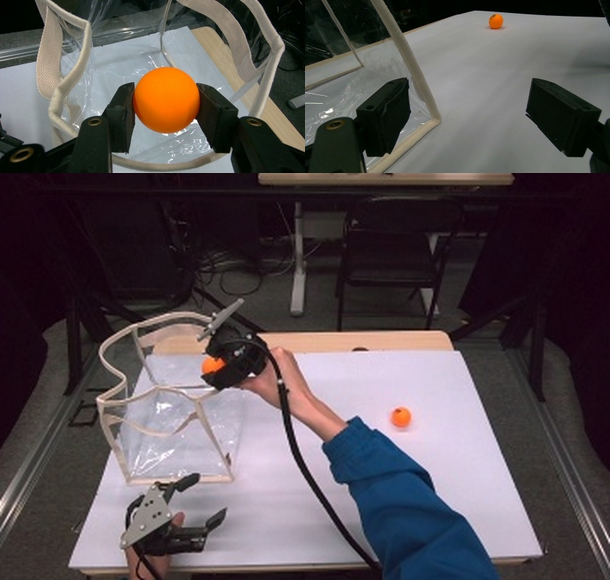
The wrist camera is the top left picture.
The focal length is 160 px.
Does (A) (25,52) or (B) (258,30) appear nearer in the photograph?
(B) (258,30)

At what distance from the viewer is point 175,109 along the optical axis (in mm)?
81

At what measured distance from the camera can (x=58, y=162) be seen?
0.207 feet

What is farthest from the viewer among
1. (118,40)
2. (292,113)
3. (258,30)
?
(292,113)

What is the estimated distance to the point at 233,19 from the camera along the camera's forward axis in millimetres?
216

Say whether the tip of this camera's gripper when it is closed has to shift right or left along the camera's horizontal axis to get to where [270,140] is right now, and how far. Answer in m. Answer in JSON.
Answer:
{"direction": "right", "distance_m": 0.035}

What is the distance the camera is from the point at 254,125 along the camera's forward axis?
0.218 ft

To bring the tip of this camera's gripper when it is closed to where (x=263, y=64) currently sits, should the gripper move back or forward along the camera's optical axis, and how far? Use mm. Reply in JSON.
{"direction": "forward", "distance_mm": 42}

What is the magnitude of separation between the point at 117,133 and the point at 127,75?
0.925 feet

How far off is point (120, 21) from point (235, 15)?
202 millimetres

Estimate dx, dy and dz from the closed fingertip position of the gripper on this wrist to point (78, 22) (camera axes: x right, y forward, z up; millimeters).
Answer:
(-75, 27, 63)

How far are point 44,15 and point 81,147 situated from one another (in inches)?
8.52

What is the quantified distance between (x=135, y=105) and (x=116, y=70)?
0.277 metres

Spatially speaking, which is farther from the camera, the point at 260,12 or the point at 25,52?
the point at 25,52

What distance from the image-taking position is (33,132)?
0.272 meters

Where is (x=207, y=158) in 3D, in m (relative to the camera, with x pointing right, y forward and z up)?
(0.026, 0.072, -0.033)

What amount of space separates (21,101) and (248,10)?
1.312 ft

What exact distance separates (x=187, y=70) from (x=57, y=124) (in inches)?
13.08

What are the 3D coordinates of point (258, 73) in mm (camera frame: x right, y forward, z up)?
(114, 166, 14)

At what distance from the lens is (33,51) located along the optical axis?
1.116 meters

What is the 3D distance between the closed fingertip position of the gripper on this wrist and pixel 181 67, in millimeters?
276

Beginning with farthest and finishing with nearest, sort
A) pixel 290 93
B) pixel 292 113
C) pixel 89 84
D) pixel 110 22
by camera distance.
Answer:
pixel 290 93 > pixel 292 113 > pixel 89 84 > pixel 110 22

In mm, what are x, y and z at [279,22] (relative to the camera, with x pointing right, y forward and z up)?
(1145, 1397, 576)

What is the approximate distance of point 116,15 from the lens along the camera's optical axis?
11.36 inches

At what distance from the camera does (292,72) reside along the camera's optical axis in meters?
1.281

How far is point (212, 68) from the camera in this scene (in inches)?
15.50

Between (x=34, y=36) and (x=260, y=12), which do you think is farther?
(x=34, y=36)
